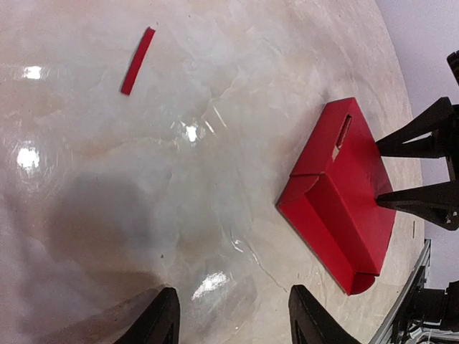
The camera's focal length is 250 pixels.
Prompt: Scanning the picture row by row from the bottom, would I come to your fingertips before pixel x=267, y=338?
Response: No.

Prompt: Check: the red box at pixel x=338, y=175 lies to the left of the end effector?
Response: No.

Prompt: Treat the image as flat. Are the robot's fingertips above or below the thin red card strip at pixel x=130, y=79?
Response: Below.

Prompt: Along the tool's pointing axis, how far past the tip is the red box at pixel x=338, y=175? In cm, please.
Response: 6.3

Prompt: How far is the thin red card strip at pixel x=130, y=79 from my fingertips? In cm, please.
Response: 10.0

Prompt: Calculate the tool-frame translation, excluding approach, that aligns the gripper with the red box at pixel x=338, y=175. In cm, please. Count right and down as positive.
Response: (6.4, -2.3)

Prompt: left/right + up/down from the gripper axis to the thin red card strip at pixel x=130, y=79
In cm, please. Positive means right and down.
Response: (-4.3, -8.0)

